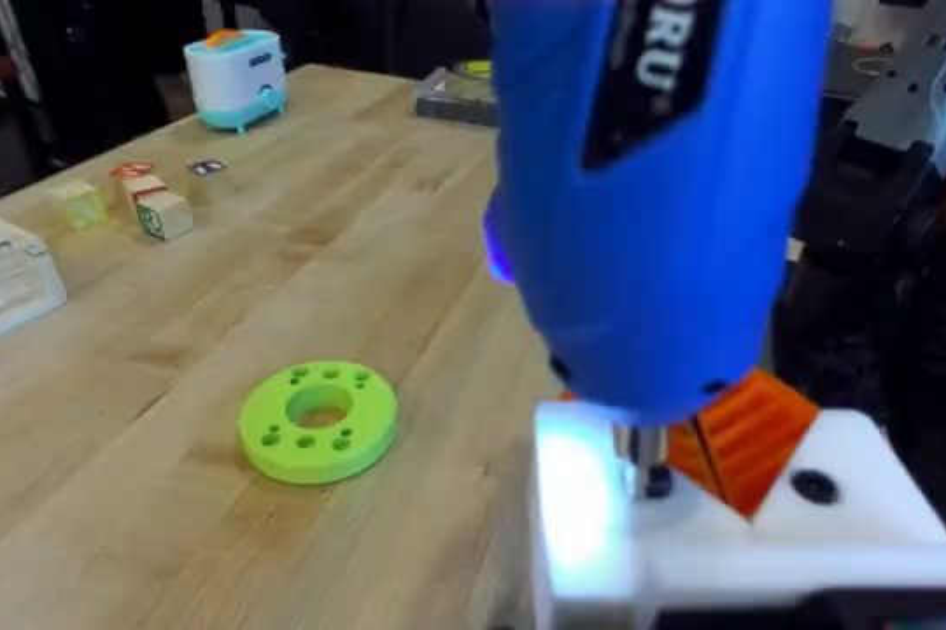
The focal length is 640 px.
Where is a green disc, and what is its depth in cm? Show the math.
Pixel: (298, 454)
Endpoints: (240, 423), (395, 423)
Size in the image = 395 - 240 = 155 px
Actual size ≈ 8.6 cm
Distance = focal length * actual size / size in the image = 640 * 8.6 / 155 = 35.5 cm
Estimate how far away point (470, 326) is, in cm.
48.2
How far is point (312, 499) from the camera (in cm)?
34.5
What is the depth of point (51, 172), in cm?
241.5
